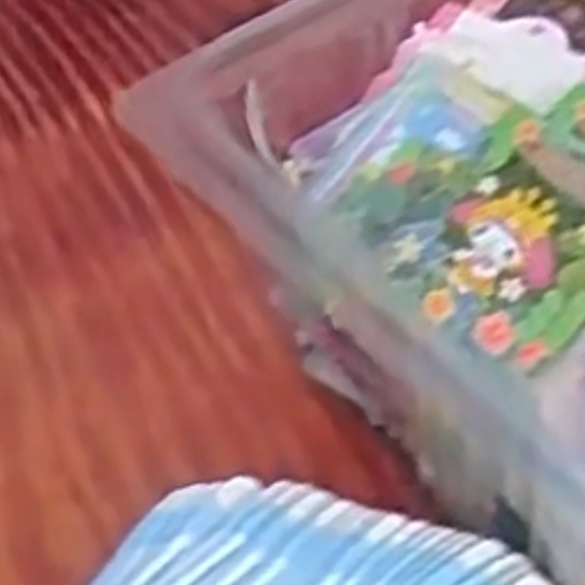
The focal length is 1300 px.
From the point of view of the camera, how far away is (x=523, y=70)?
1.571ft

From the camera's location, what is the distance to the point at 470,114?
47.1cm

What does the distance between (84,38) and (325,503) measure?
0.341 meters

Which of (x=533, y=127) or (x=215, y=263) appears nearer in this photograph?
(x=533, y=127)

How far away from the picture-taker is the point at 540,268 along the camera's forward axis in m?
0.421

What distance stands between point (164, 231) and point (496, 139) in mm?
180

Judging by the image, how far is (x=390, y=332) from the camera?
0.386 m

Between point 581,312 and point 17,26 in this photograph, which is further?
point 17,26

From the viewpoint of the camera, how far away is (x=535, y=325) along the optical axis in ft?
1.360

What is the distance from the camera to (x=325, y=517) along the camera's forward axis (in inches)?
17.27

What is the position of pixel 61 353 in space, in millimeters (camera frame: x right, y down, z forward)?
(-95, 25, 532)

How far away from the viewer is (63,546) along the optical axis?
47.2 cm

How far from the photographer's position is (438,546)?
16.83 inches

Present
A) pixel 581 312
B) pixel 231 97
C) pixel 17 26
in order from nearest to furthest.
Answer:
pixel 581 312 → pixel 231 97 → pixel 17 26

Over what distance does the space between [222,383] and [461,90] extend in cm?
14.9

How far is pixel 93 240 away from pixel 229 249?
0.203 ft

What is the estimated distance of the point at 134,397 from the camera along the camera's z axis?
1.708 ft

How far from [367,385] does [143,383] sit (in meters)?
0.099

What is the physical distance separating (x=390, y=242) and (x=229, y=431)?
0.107 m

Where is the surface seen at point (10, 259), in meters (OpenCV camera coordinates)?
(-0.127, -0.015, 0.582)

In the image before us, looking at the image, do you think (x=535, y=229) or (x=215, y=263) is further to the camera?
(x=215, y=263)

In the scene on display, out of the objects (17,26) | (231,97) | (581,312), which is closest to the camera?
(581,312)

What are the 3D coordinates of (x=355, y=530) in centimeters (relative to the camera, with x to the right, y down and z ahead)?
(2.0, 7.7, 43.4)
